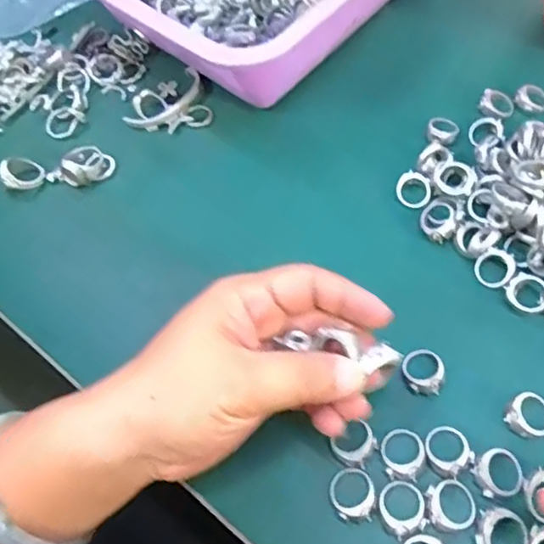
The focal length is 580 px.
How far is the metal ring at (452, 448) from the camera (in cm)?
28.5
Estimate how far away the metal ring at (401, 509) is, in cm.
27.3
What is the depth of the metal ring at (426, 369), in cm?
30.7
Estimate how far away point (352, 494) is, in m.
0.273
